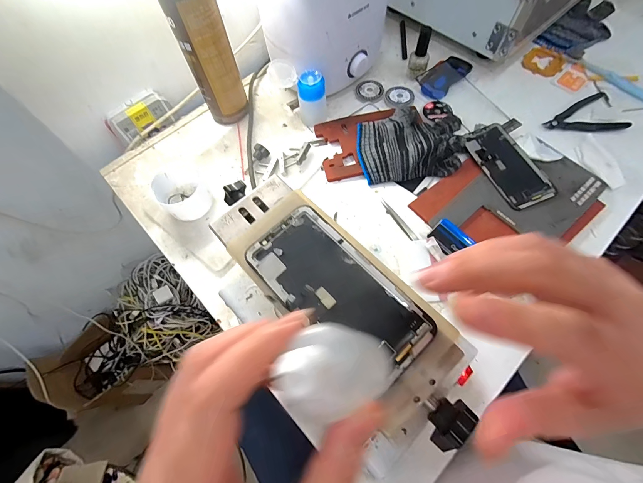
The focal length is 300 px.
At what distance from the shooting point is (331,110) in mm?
503

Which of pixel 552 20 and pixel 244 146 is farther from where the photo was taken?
pixel 552 20

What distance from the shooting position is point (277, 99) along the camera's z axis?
0.519 metres

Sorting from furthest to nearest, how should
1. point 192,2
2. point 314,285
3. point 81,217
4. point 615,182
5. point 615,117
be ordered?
point 81,217 → point 615,117 → point 615,182 → point 192,2 → point 314,285

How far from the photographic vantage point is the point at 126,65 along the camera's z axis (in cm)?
43.2

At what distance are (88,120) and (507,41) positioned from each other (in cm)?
64.6

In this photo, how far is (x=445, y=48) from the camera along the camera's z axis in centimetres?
53.0

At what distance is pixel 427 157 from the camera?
42.6 cm

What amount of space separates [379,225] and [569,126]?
13.14 inches

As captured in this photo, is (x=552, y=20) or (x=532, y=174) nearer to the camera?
(x=532, y=174)

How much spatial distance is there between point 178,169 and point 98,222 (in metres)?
0.440

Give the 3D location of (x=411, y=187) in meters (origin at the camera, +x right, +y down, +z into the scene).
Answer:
(0.129, -0.078, 0.433)

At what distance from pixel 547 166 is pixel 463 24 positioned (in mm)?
276

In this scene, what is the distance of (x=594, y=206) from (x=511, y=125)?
166 mm

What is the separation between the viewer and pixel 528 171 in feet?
1.378

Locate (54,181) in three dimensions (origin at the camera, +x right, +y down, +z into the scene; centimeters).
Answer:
(-55.5, -12.6, 62.9)

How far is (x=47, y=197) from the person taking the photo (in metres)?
0.632

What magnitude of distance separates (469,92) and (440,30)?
5.13 inches

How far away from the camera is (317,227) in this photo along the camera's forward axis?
243 millimetres

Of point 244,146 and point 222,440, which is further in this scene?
point 244,146

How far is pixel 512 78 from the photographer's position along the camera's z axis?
1.677 feet

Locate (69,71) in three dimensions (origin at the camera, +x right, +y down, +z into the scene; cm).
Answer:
(-33.0, -22.3, 39.6)

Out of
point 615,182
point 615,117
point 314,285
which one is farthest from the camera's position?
point 615,117
